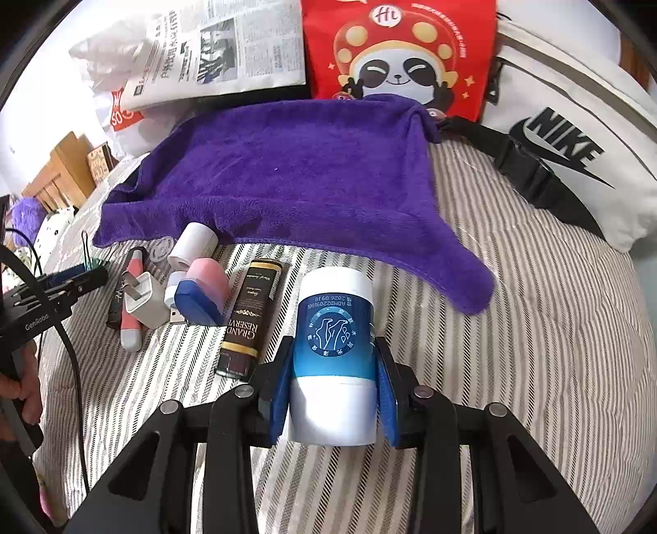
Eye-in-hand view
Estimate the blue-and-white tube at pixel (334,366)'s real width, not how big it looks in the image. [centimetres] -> roughly 3.2 centimetres
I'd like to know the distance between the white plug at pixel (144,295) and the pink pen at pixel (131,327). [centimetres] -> roughly 3.2 centimetres
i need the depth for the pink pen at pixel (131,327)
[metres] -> roughly 0.134 metres
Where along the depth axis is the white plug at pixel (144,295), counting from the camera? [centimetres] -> roughly 13.1 centimetres
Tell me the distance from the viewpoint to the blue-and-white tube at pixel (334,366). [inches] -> roughly 3.5 inches
